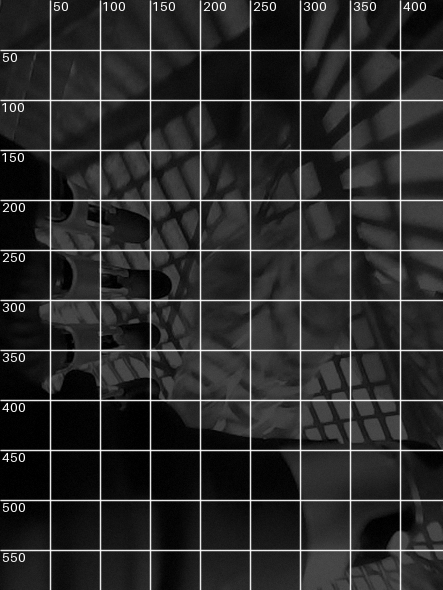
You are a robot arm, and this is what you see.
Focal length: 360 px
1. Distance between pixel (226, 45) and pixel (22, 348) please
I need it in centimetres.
I'd say 17.8 cm.
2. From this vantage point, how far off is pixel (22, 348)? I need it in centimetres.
That's 7.2 cm.
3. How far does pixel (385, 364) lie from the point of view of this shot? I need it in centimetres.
Pixel (385, 364) sits about 20.5 cm away.
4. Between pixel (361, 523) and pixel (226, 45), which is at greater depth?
Pixel (226, 45) sits farther back.
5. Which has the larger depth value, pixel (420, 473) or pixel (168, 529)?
The farther one is pixel (420, 473).
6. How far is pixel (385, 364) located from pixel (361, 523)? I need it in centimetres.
Around 14.7 cm.
